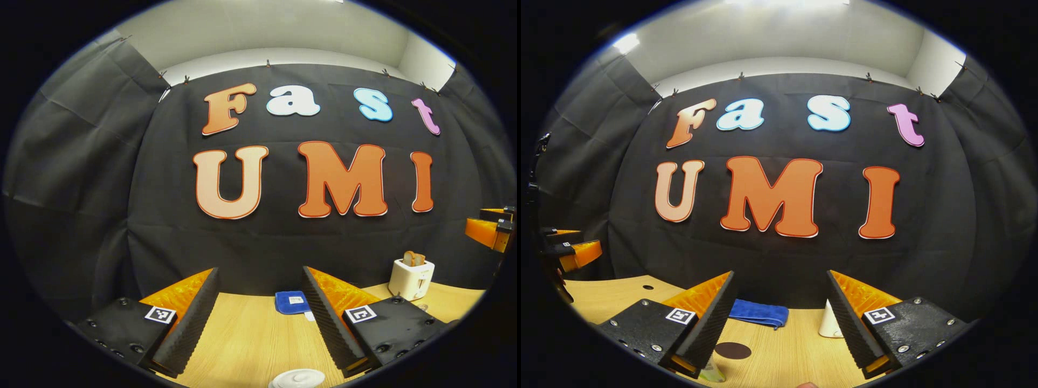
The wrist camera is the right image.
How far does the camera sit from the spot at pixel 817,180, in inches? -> approx. 22.9 inches
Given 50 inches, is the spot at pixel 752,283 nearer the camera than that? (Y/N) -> Y
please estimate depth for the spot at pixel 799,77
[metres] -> approx. 0.762 metres
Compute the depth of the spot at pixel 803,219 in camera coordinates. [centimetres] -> approx. 55.6 centimetres
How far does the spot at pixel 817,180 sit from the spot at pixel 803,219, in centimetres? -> approx. 16.1 centimetres
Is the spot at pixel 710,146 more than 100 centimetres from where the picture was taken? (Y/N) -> N
